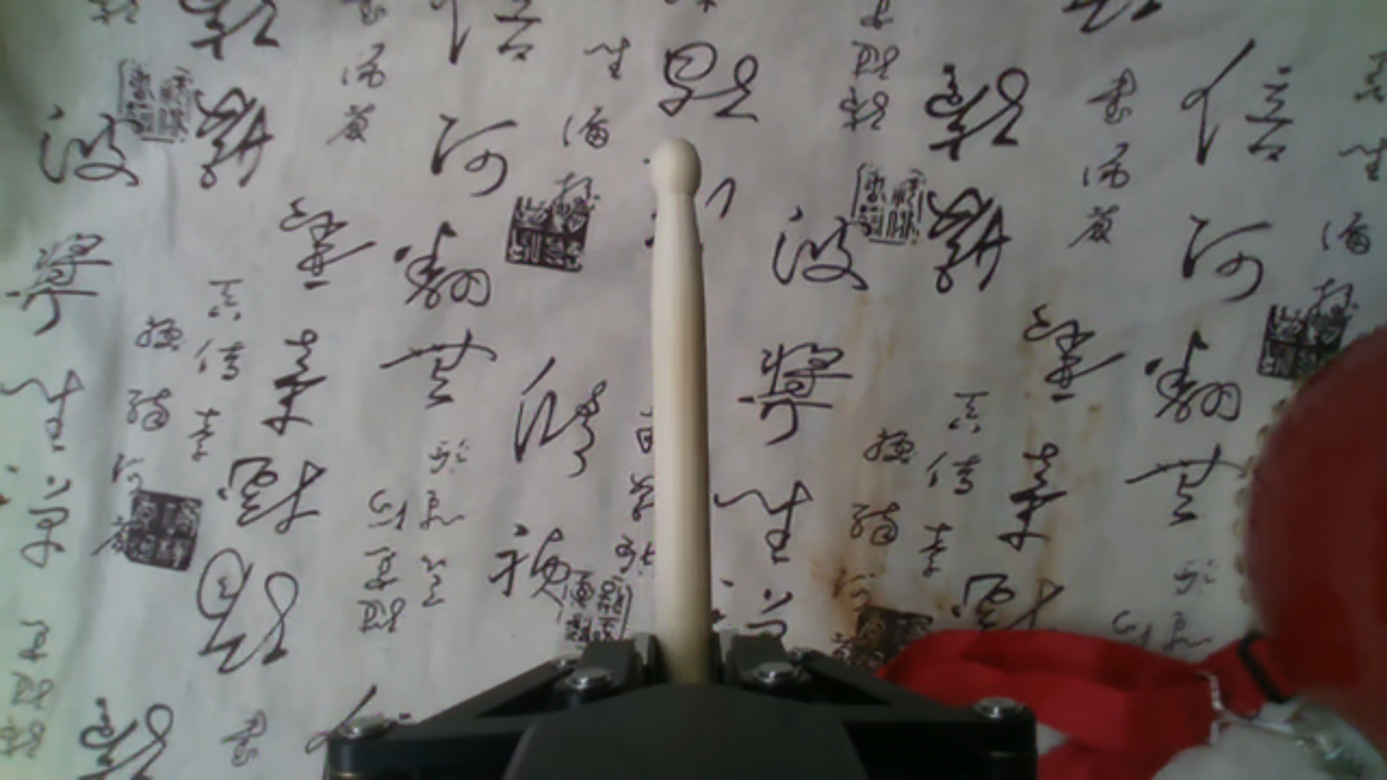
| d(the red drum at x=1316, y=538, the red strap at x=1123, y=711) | 96 millimeters. |
